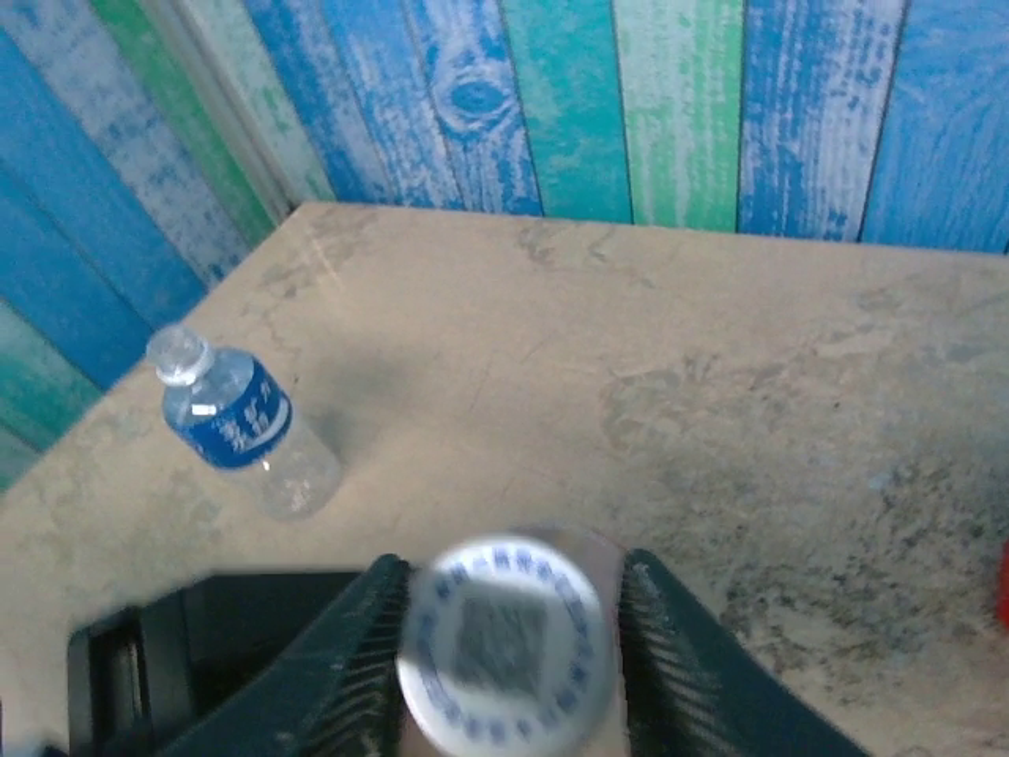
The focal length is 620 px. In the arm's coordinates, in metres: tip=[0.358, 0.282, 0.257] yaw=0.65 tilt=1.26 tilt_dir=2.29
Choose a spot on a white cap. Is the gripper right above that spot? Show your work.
White cap: pixel (505, 647)
Spot straight below the gripper: (514, 585)
Gap right in the picture ≈ 0.001 m
Gap up in the picture ≈ -0.013 m
Picture right, in the arm's axes = (cos(yaw), sin(yaw)) = (cos(0.65), sin(0.65)) = (0.796, 0.605)
Picture up, in the arm's axes = (-sin(yaw), cos(yaw)) = (-0.605, 0.796)
Move = gap right × picture right + gap up × picture up = 0.001 × (0.796, 0.605) + (-0.013) × (-0.605, 0.796) = (0.009, -0.010) m
Goal = tip + move = (0.358, 0.282) + (0.009, -0.010) = (0.367, 0.272) m
Length of the move = √(0.009² + (-0.010)²) = 0.013 m
Lined up (within 0.02 m)? 0.013 < 0.02, so yes
